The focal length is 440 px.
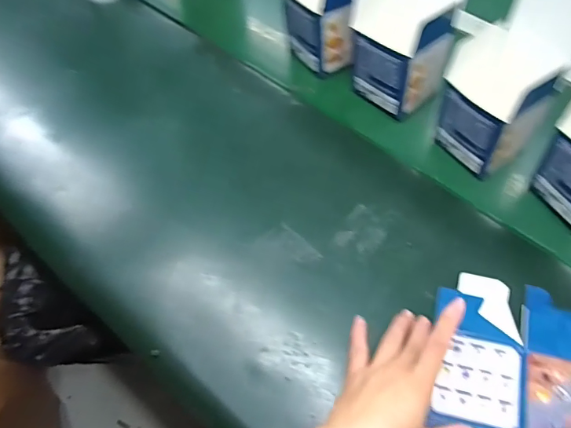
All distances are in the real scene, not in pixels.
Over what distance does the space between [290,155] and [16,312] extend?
0.448m

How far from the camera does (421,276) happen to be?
0.415 m

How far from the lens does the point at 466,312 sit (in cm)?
38.6

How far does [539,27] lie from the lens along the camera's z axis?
37.4 cm

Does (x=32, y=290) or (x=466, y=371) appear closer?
(x=466, y=371)

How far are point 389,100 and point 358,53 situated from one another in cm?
6.5

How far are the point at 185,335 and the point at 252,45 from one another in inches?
21.44

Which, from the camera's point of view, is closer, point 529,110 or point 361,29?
point 529,110

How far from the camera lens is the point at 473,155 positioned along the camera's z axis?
44.7 centimetres

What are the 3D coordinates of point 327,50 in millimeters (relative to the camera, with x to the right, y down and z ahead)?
(54, -201, 533)

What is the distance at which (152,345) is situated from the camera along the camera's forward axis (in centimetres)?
42.2

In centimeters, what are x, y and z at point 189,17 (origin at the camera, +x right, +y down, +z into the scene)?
(-14.1, -30.5, 70.8)

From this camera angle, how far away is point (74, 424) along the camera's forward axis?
1.074m

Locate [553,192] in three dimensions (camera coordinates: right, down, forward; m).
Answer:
(0.278, -0.023, 0.417)

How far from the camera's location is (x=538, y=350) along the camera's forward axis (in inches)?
14.19

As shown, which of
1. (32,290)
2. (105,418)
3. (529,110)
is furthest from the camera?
(105,418)

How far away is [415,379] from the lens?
12.22 inches

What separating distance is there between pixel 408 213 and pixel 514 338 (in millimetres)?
157

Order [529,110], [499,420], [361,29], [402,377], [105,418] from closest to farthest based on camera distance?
[402,377] → [499,420] → [529,110] → [361,29] → [105,418]

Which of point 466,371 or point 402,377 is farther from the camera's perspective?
point 466,371

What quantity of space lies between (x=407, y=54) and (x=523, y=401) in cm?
34.4

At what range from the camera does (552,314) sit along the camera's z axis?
36.9cm

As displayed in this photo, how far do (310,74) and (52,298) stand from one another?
48.1cm
